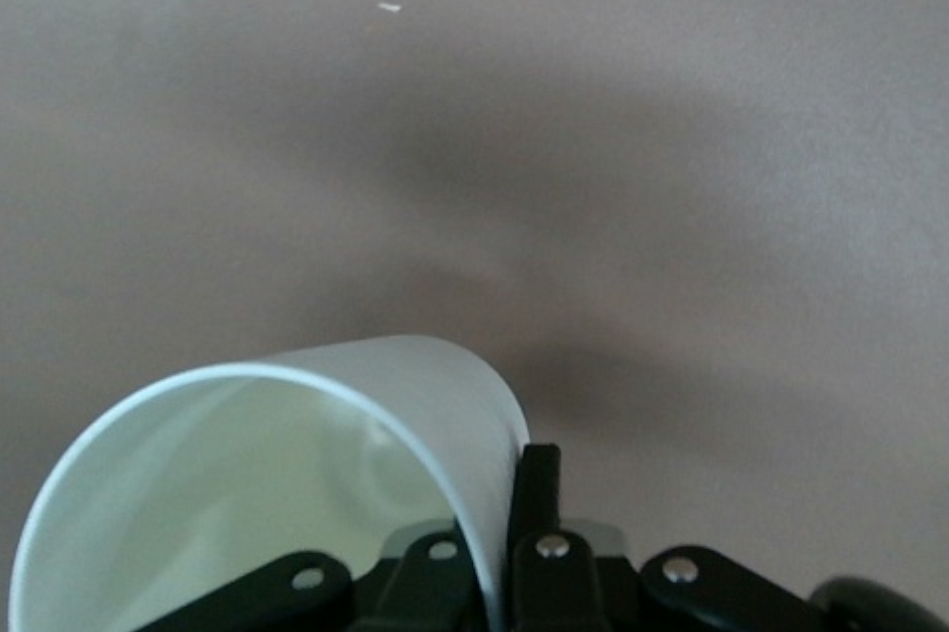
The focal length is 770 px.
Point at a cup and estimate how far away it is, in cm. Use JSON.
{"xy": [227, 468], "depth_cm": 16.1}
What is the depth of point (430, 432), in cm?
11.9
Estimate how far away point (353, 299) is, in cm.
22.3
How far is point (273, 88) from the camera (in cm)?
22.2
